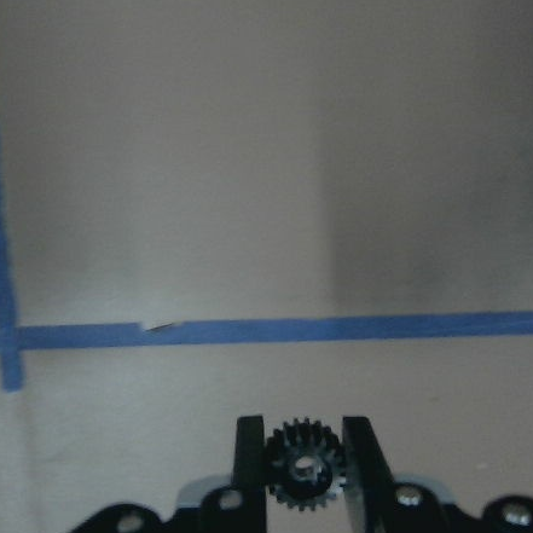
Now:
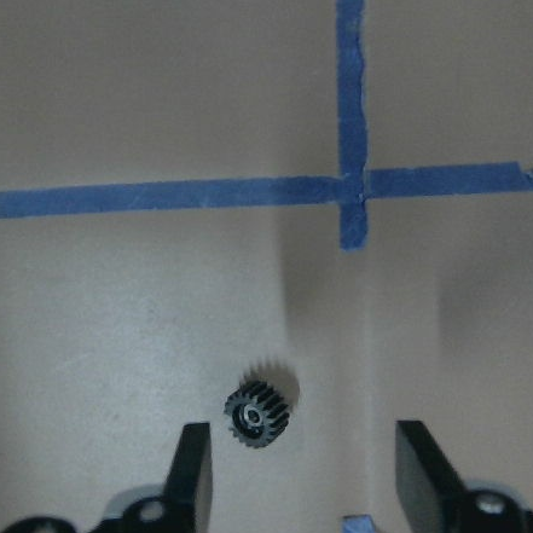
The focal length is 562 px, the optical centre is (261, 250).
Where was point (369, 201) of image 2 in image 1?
[22, 351]
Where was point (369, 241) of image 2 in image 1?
[24, 383]
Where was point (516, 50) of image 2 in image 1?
[132, 234]
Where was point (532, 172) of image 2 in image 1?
[152, 330]
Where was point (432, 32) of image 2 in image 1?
[63, 217]
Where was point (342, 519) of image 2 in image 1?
out of view
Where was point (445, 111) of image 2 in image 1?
[78, 280]
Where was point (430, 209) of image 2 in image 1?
[72, 358]
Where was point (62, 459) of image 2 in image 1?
out of view
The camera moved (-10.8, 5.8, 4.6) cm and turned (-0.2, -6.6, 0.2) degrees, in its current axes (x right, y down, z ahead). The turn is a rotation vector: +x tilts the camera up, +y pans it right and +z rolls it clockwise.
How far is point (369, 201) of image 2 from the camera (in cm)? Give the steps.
Match in image 1: (22, 351)
Lens distortion: small
Corrected for the turn = (22, 351) rotated by (0.2, 6.6, -0.2) degrees = (96, 346)
Shift in x = 96 - 369 = -273 px
Pixels from centre = 96 - 261 = -165 px
Depth = (focal length * move right - pixels from centre * move ahead) / shift = (562 * (-10.8) - (-165) * 4.6) / (-273) = (-6069.6 - (-759)) / (-273) = -5310.6 / (-273) = 19.5 cm
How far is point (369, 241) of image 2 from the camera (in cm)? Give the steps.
Match in image 1: (24, 383)
Lens distortion: small
Corrected for the turn = (24, 383) rotated by (0.2, 6.6, -0.2) degrees = (98, 376)
Shift in x = 98 - 369 = -271 px
Pixels from centre = 98 - 261 = -163 px
Depth = (focal length * move right - pixels from centre * move ahead) / shift = (562 * (-10.8) - (-163) * 4.6) / (-271) = (-6069.6 - (-749.8)) / (-271) = -5319.8 / (-271) = 19.6 cm
